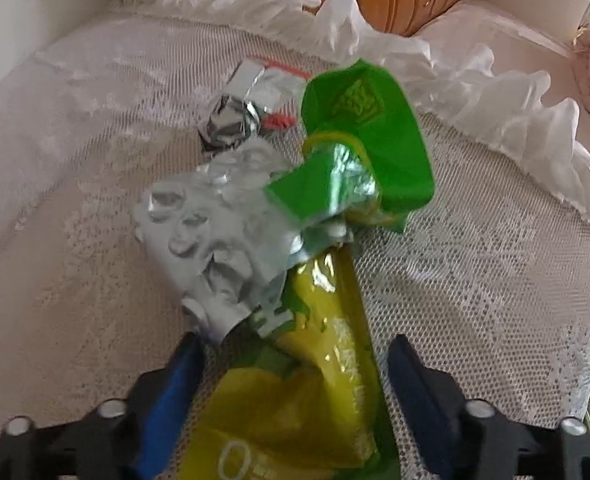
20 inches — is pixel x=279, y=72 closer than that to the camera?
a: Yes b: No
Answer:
a
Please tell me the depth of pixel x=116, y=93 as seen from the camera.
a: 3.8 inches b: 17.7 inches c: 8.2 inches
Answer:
c
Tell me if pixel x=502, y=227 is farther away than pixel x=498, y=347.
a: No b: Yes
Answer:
b
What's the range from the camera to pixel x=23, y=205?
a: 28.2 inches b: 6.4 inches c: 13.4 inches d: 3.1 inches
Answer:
b
